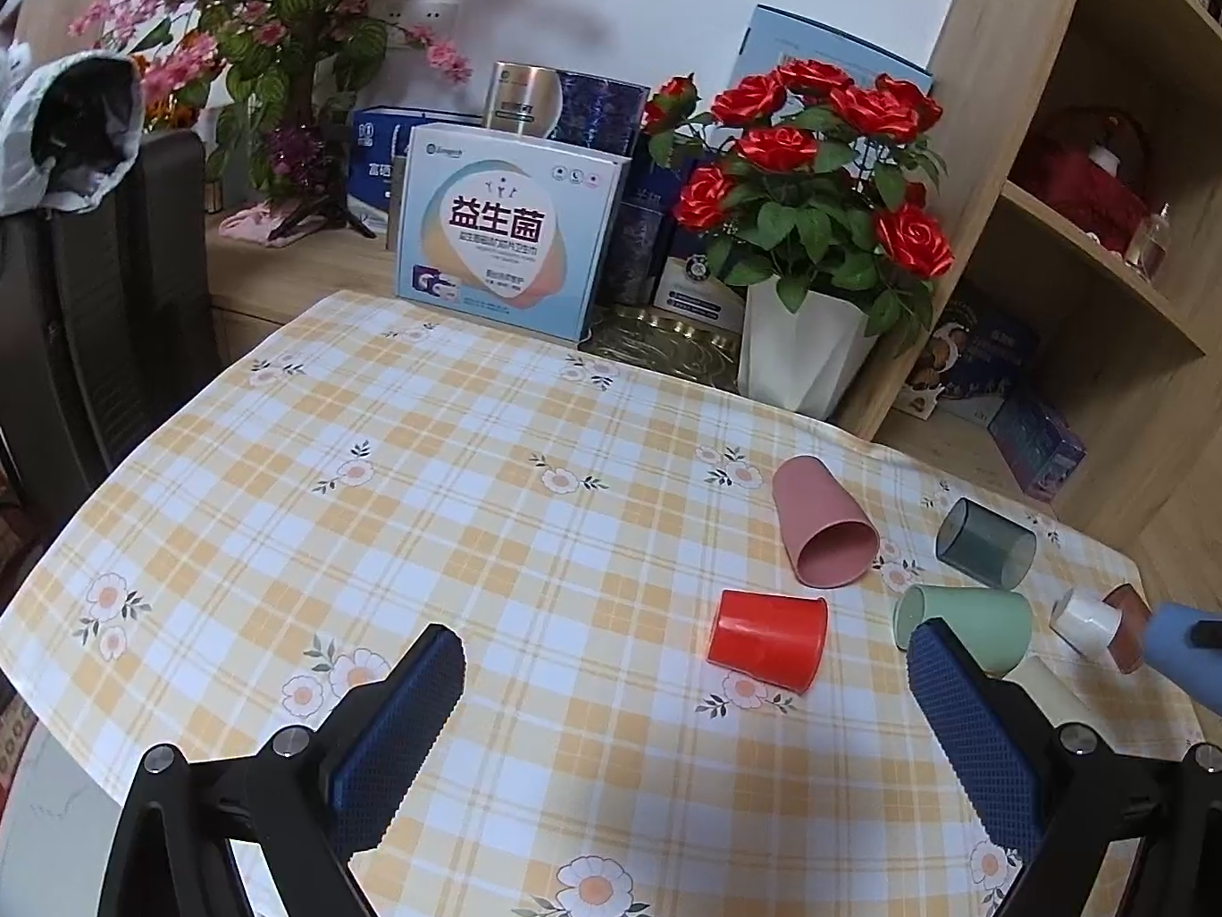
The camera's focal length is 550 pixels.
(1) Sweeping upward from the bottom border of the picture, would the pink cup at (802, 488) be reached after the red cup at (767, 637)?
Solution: yes
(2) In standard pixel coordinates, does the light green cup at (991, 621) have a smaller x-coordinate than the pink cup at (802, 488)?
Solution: no
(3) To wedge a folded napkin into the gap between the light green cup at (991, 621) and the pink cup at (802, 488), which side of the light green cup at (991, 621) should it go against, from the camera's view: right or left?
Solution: left
